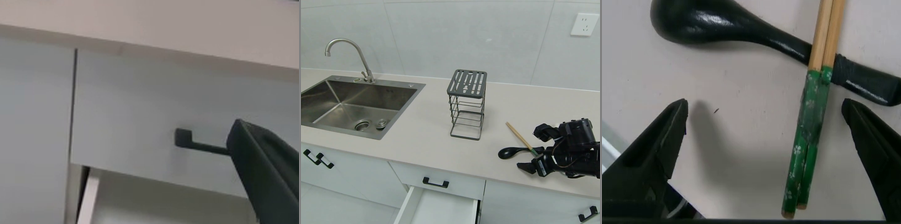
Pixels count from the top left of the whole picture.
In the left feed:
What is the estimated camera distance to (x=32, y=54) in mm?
442

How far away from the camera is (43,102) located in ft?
1.628

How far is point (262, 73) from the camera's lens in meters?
0.434

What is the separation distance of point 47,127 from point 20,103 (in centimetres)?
5.0

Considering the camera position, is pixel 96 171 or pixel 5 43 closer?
pixel 5 43

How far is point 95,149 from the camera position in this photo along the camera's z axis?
553mm

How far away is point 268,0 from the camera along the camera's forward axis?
0.532 metres

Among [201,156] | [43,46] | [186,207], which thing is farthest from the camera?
[186,207]

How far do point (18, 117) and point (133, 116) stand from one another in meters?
0.153

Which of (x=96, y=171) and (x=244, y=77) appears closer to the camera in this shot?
(x=244, y=77)

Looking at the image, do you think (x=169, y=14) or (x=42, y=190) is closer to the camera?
(x=169, y=14)

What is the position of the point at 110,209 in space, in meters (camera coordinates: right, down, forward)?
(-0.073, 0.178, 0.733)

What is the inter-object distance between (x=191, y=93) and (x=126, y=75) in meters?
0.075

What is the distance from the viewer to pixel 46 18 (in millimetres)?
425

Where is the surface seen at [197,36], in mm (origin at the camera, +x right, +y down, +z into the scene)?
(45, -76, 443)

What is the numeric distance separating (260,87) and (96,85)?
173 mm

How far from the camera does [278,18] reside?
50.3 centimetres

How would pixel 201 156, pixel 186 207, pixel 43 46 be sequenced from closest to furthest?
pixel 43 46
pixel 201 156
pixel 186 207

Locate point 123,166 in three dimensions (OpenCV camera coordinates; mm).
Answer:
(-38, 77, 573)

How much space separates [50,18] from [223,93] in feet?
0.662

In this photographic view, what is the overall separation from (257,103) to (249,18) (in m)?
0.096

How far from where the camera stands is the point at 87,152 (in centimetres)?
55.6

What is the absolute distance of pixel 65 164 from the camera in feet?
1.901
